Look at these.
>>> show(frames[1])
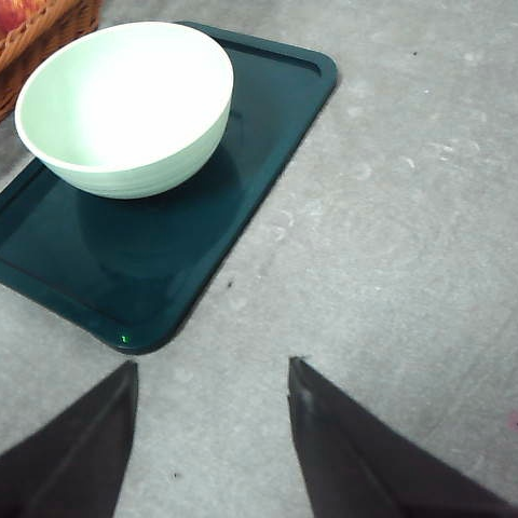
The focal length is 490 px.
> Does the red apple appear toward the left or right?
Left.
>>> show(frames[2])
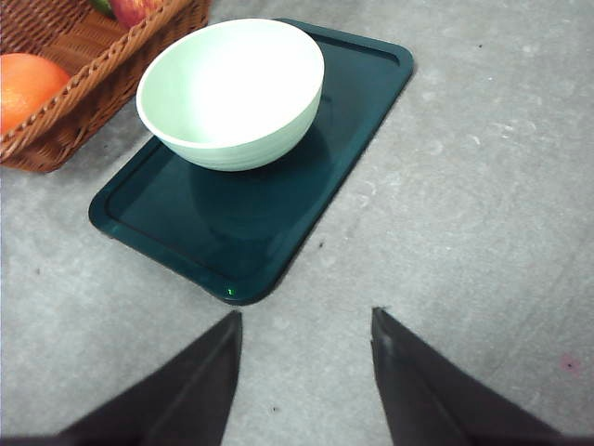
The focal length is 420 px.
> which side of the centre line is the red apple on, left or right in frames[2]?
Left.
